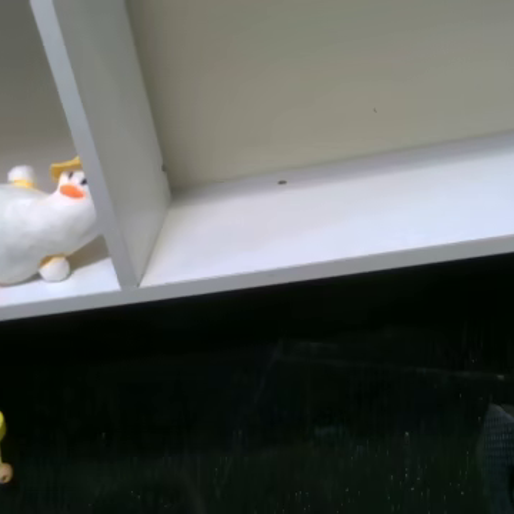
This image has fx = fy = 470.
Would you disagree or agree that, from the camera's view, the white duck plush is not on the gripper's left?
disagree

To centre the white duck plush in a zoomed-in view, which direction should the image itself be dragged, right or left?
right

